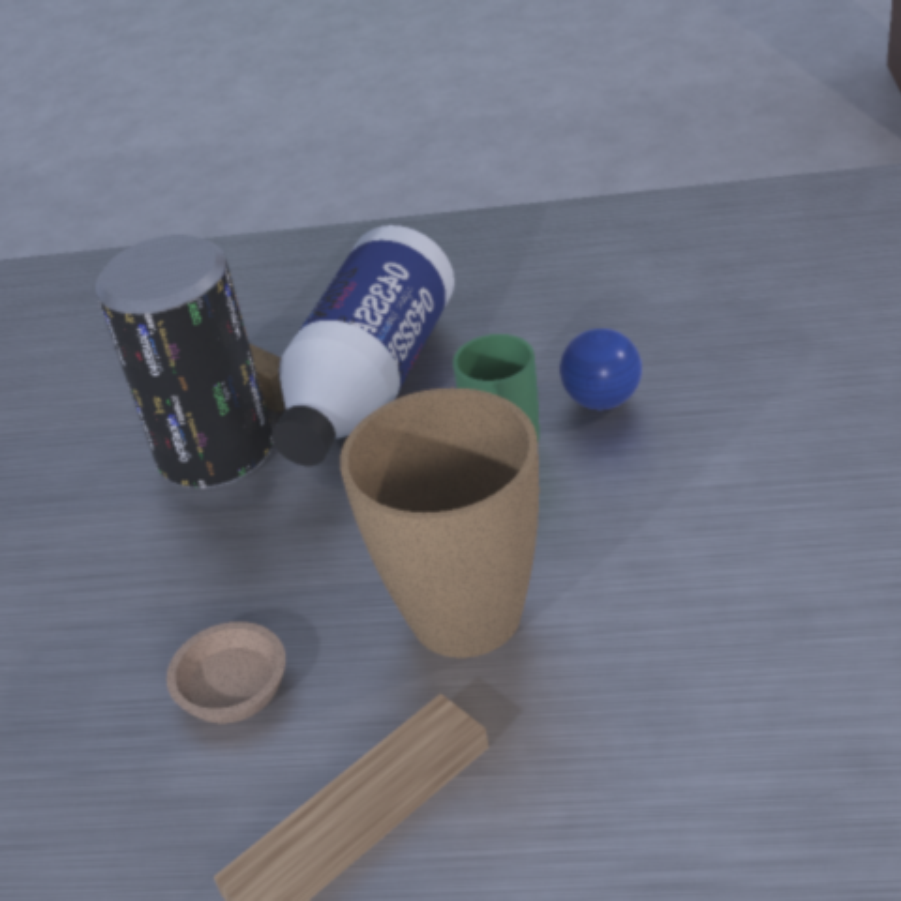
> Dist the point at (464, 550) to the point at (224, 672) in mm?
142 mm
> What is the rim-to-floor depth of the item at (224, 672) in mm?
9 mm
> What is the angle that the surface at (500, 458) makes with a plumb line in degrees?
6°
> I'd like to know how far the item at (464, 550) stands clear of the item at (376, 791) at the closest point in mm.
27 mm
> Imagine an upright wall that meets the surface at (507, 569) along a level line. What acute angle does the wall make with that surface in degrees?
8°
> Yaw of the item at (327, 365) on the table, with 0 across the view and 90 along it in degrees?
72°
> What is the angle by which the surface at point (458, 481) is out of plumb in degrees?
9°
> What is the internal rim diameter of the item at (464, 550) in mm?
75 mm
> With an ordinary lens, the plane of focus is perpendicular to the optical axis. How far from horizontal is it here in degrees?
50°
